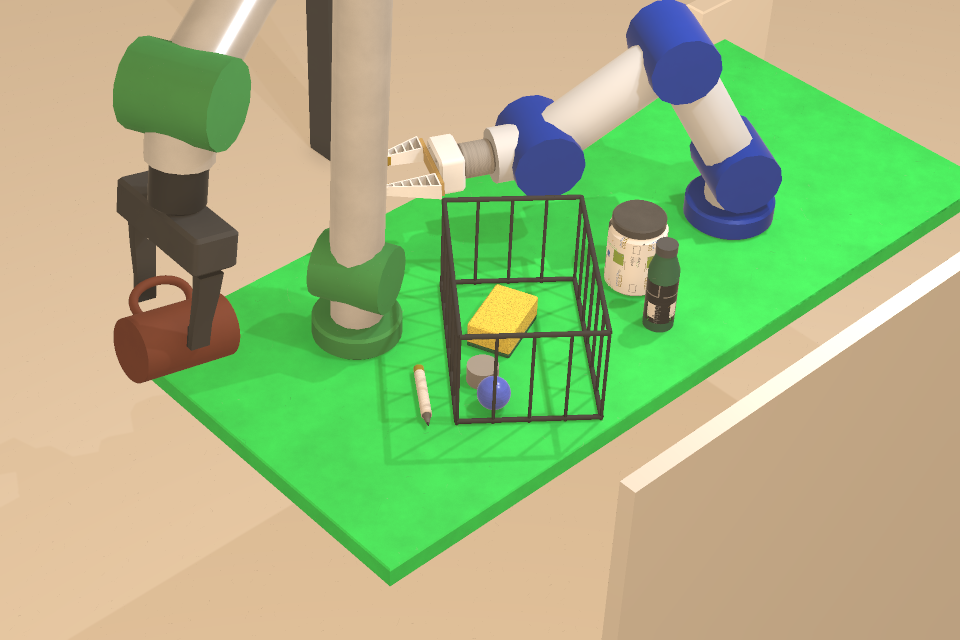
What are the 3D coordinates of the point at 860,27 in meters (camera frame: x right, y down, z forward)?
(1.008, -0.775, 4.955)

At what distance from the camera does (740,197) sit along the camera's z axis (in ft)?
8.772

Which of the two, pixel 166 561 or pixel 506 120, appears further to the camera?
pixel 166 561

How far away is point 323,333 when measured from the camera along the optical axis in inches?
97.50

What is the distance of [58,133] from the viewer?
4460 millimetres

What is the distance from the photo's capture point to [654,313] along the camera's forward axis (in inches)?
99.66

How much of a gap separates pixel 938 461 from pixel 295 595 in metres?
1.465

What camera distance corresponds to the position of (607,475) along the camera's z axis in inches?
143.28

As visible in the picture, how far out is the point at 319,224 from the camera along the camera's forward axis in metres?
4.222

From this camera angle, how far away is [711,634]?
2036 mm

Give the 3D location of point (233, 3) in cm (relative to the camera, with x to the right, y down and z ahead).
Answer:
(-24.2, -31.1, 183.9)

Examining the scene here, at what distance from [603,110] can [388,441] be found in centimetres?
54.9

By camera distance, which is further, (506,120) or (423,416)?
(506,120)

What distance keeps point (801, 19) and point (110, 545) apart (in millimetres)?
2481

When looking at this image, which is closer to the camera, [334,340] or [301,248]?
[334,340]

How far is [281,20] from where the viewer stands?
488.5cm

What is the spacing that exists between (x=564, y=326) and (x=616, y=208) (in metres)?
0.178
